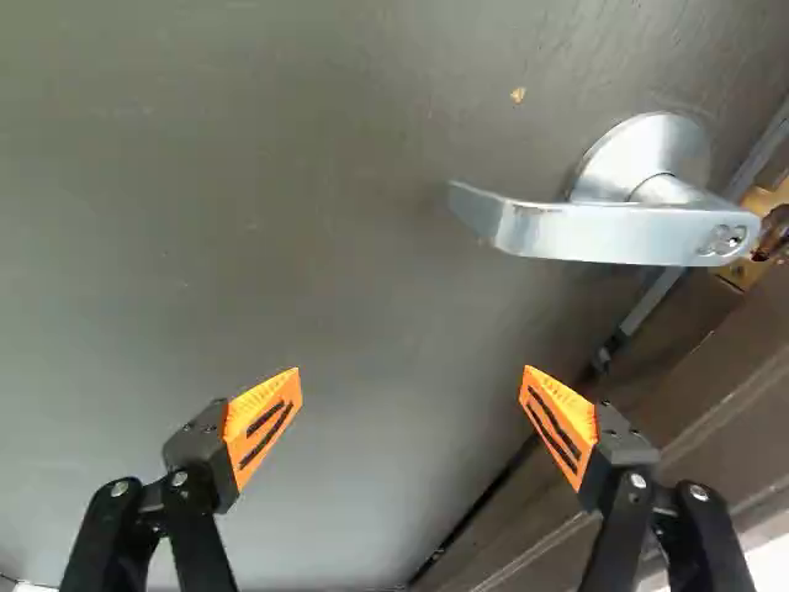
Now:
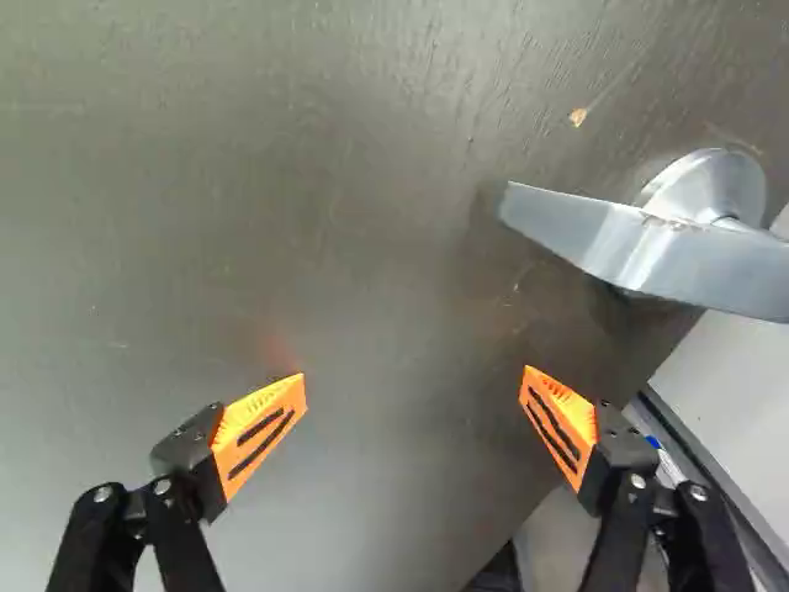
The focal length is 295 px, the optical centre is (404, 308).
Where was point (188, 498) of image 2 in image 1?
on the gripper
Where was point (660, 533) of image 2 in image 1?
on the gripper
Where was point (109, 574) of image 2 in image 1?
on the gripper
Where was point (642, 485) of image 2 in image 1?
on the gripper
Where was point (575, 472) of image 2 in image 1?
on the gripper
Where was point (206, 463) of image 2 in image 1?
on the gripper
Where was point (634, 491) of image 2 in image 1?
on the gripper
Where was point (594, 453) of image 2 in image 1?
on the gripper
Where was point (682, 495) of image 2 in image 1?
on the gripper
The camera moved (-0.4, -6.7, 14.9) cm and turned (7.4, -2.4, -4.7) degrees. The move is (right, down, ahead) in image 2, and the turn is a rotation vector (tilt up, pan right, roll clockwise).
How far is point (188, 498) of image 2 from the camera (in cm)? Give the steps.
In image 1: it moves with the camera, so can't triangulate
Depth ≈ 9.6 cm
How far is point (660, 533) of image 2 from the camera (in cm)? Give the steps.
In image 1: it moves with the camera, so can't triangulate
Depth ≈ 10.3 cm
